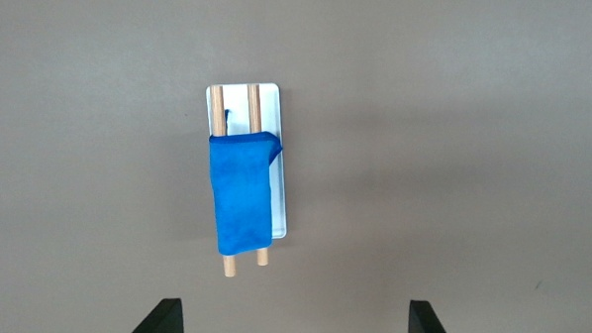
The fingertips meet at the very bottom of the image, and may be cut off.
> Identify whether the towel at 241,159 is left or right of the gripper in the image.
Left.
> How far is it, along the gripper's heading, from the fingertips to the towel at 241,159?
Approx. 31.4 cm.
